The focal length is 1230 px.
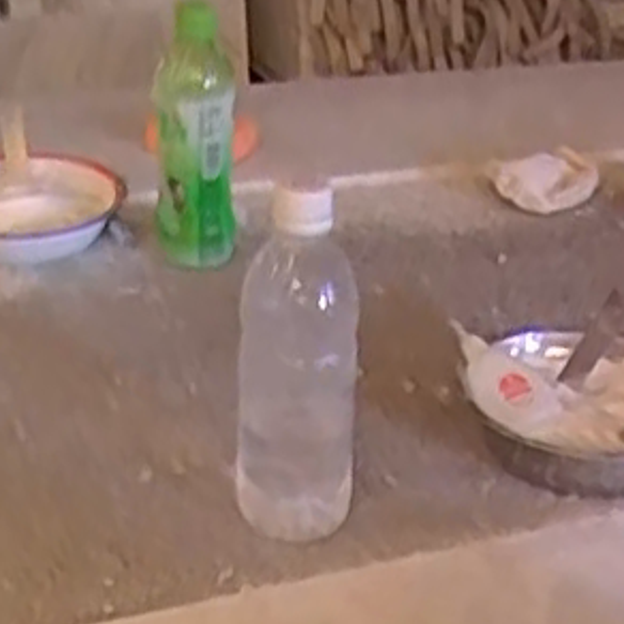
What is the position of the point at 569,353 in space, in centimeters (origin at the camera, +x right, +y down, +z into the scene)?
(17.8, 2.9, 84.6)

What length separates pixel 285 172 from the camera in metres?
1.229

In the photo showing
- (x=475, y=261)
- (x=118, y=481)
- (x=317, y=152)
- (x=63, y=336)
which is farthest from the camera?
(x=317, y=152)

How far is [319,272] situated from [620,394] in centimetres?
27.0

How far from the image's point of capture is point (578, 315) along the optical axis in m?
1.003

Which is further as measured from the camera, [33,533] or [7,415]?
[7,415]

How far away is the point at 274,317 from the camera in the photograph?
2.195 ft

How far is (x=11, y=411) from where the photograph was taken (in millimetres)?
802

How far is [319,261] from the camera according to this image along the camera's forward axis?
2.132 feet

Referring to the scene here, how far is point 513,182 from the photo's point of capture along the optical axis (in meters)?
1.143

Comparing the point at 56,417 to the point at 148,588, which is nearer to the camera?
the point at 148,588

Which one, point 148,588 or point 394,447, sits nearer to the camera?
point 148,588

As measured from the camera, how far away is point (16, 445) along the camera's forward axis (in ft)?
2.538

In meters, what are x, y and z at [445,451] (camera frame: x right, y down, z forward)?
(0.087, 0.091, 0.793)

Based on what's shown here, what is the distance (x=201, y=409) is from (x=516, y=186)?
455mm

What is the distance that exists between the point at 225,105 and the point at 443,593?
448 mm

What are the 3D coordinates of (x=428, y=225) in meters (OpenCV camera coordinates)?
(0.106, -0.078, 1.117)

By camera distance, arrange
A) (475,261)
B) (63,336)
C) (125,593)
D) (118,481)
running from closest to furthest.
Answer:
1. (125,593)
2. (118,481)
3. (63,336)
4. (475,261)

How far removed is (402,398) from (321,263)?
8.43 inches

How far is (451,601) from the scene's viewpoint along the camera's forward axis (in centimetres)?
63.7

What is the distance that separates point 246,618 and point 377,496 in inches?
5.55

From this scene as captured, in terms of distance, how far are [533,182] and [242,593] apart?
61.9 centimetres

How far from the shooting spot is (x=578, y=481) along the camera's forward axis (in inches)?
29.40
